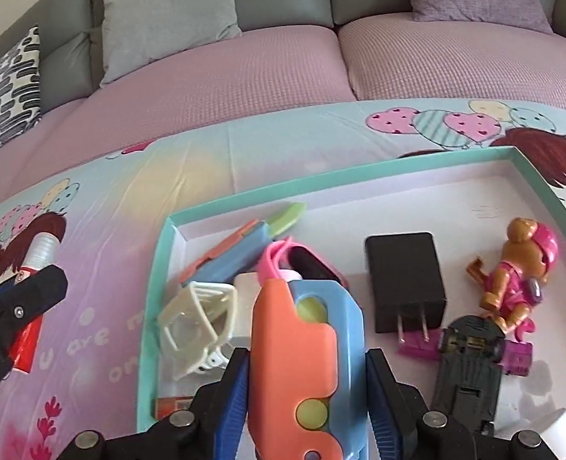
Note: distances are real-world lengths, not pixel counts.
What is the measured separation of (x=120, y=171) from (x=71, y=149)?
0.843 feet

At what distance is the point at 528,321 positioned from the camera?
140mm

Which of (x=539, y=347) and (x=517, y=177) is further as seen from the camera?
(x=517, y=177)

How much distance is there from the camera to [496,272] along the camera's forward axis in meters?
0.152

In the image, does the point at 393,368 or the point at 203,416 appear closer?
the point at 203,416

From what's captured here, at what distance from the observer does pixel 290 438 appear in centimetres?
8.6

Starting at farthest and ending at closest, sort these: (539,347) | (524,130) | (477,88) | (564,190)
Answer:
1. (477,88)
2. (524,130)
3. (564,190)
4. (539,347)

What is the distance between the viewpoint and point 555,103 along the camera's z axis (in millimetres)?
335

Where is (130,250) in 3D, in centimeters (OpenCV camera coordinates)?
(-13.8, 1.6, 27.4)

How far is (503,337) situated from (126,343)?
0.802 ft

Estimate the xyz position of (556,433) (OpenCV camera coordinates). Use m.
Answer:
(0.111, 0.079, 0.078)

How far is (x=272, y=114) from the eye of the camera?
37.6 cm

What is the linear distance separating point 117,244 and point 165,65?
1.801 ft

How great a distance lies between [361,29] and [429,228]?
25.61 inches

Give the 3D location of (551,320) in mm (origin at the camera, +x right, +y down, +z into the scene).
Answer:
(165, 50, 147)

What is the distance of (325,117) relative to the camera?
0.344 meters

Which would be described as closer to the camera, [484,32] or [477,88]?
[477,88]

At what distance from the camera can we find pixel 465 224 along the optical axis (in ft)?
0.687

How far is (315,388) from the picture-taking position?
0.311ft

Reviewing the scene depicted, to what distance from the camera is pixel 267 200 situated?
0.800 feet

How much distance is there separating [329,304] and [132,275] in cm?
20.3

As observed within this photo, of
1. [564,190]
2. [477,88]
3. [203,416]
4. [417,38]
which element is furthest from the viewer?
[417,38]

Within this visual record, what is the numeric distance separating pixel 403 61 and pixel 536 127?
24.3 cm
